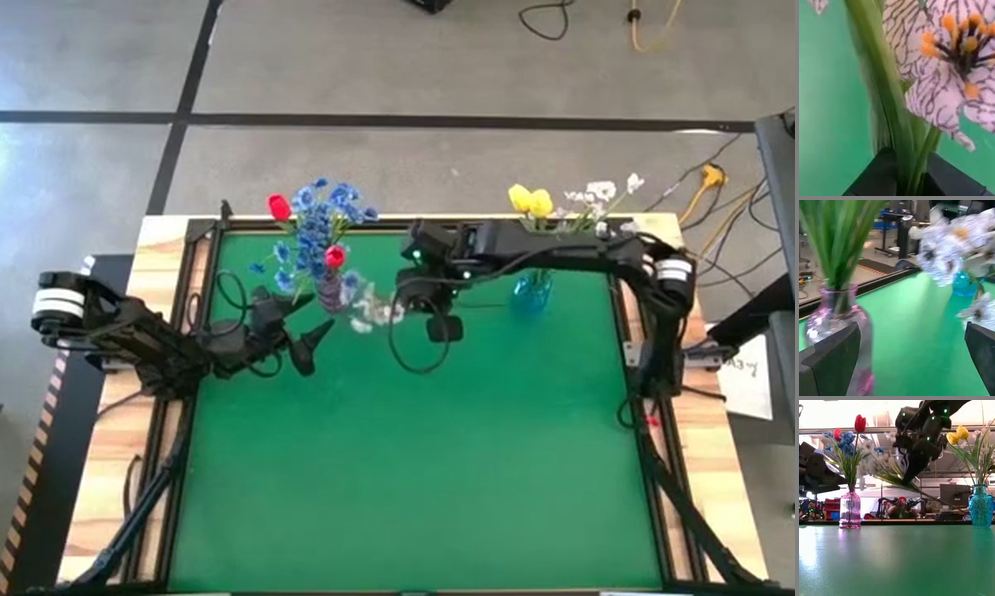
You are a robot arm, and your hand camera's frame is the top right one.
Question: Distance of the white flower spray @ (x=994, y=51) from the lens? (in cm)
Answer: ~7.7 cm

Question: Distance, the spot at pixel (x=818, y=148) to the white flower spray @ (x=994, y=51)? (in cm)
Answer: ~16.6 cm

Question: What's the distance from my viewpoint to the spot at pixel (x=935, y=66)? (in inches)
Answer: ~3.2 in

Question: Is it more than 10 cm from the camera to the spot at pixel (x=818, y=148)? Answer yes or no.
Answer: yes

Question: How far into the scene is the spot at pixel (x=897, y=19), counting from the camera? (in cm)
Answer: ~8.6 cm

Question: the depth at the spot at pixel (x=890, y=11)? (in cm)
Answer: ~8.7 cm

